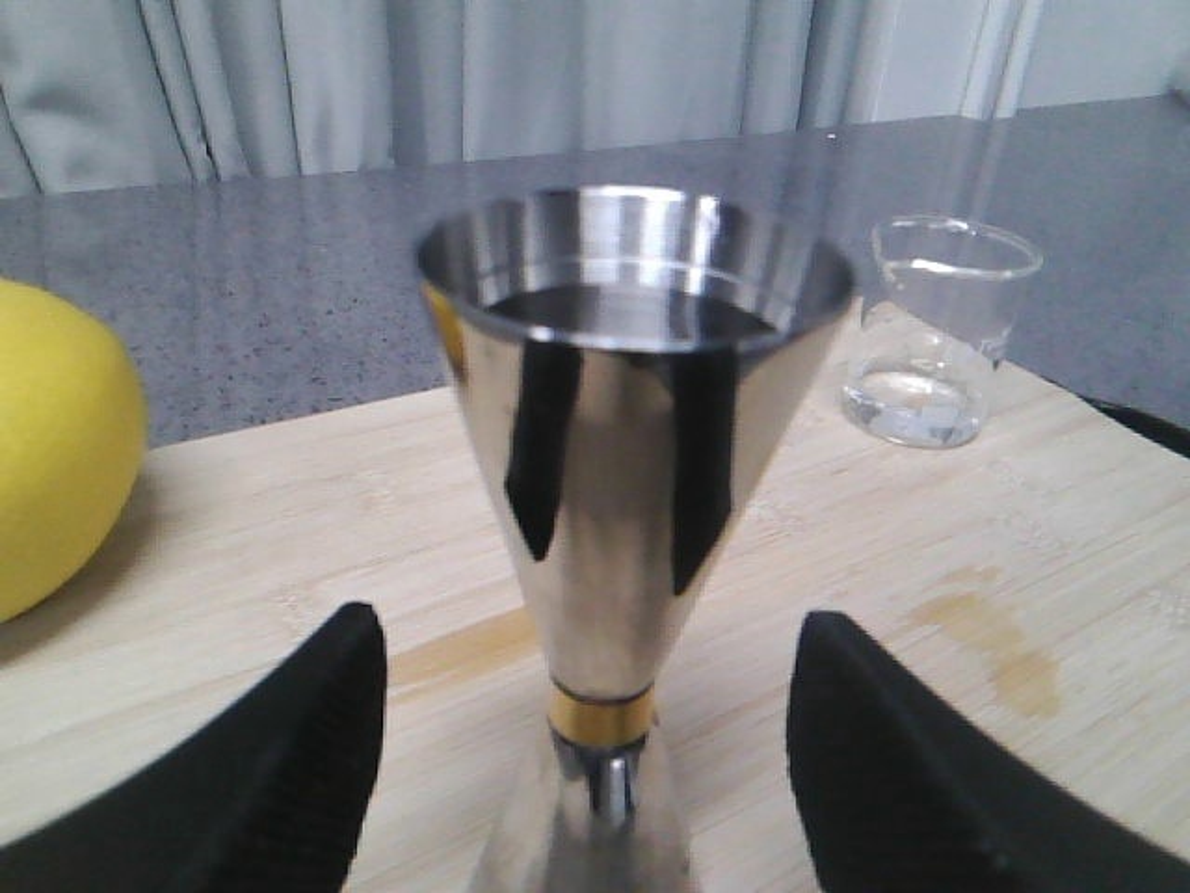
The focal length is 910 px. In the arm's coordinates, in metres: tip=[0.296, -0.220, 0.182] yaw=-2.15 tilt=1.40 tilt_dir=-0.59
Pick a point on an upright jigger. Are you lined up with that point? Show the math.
Upright jigger: at (623, 505)
Going straight down, the gripper lands at: (588, 700)
Gap right in the image ~ -0.002 m
Gap up in the image ~ -0.014 m (measured in the arm's xy plane; from this camera angle, the point appears above the landing spot)
Image right, in the arm's axes = (cos(yaw), sin(yaw)) = (cos(-2.15), sin(-2.15)) = (-0.547, -0.837)
Image up, in the arm's axes = (-sin(yaw), cos(yaw)) = (0.837, -0.547)
Move = gap right * image right + gap up * image up = -0.002 * (-0.547, -0.837) + (-0.014) * (0.837, -0.547) = (-0.011, 0.009) m
Goal = tip + move = (0.296, -0.220) + (-0.011, 0.009) = (0.285, -0.211) m
Length of the move = sqrt((-0.011)**2 + 0.009**2) = 0.014 m
Lined up (within 0.02 m)? 0.014 < 0.02, so yes
